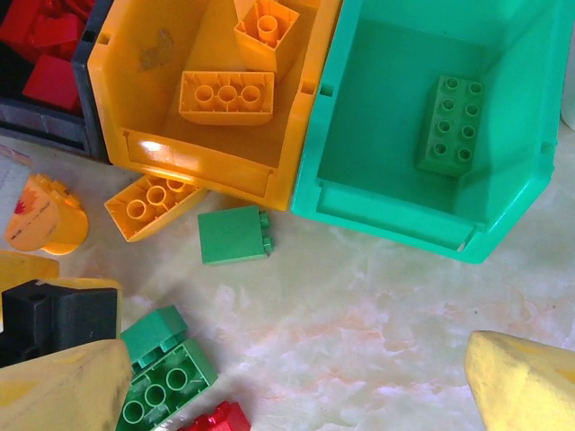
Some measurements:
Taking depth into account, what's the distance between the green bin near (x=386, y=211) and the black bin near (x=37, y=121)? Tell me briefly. Roughly 0.230m in a straight line.
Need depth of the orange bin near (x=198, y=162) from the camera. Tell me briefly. 0.215m.
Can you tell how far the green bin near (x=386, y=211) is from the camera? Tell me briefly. About 0.205m.
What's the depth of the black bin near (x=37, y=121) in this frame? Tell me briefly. Close to 0.226m.
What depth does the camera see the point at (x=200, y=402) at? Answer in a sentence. It's roughly 0.229m from the lens.
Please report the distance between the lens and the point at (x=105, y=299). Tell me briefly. 0.181m from the camera.
